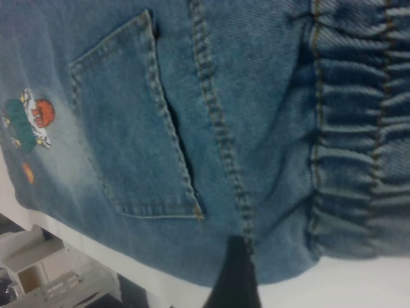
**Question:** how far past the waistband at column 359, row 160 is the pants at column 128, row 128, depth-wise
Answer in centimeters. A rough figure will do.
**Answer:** 12

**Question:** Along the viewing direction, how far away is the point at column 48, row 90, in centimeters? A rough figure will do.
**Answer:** 34

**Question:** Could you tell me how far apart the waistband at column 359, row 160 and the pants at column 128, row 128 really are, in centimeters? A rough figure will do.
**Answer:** 16

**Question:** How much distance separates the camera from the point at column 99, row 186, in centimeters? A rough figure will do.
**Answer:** 33

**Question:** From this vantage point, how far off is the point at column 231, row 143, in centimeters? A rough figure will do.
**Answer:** 19

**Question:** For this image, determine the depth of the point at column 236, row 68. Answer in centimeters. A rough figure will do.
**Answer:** 17

